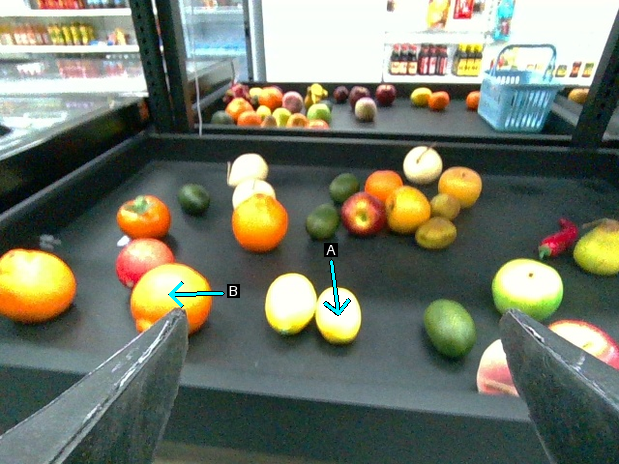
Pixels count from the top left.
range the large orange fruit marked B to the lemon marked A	20.5 cm
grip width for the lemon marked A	5.9 cm
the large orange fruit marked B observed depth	45.9 cm
